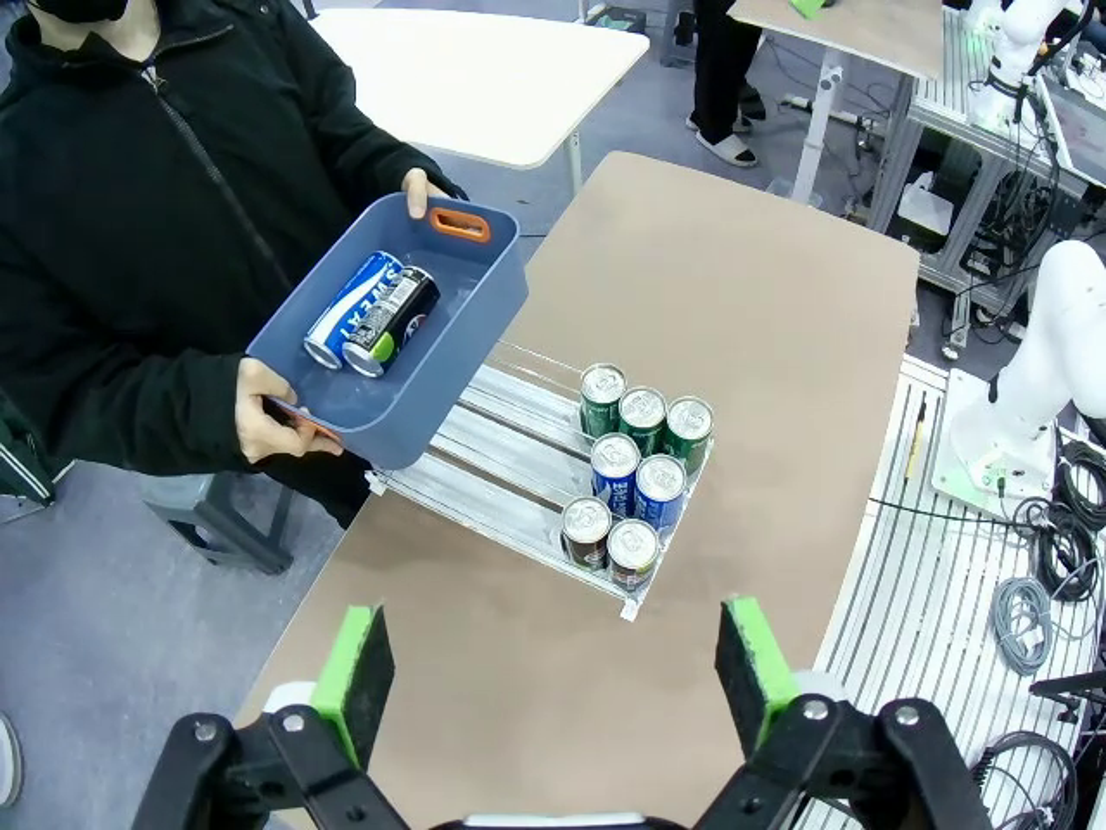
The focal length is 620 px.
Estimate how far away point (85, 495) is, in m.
1.84
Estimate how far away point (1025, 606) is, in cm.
74.3
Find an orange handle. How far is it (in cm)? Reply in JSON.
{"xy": [455, 223], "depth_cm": 66.1}
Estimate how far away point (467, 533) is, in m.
0.76
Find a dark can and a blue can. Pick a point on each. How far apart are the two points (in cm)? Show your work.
Dark can: at (370, 350), depth ≈ 58.5 cm
Blue can: at (377, 275), depth ≈ 62.9 cm
Difference in the image plane ≈ 8.5 cm
Depth difference = 62.9 - 58.5 = 4.4 cm
Distance = sqrt(difference in the image plane^2 + depth difference^2) = sqrt(8.5^2 + 4.4^2) = 9.6 cm
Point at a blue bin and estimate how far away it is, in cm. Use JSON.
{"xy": [386, 419], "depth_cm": 51.8}
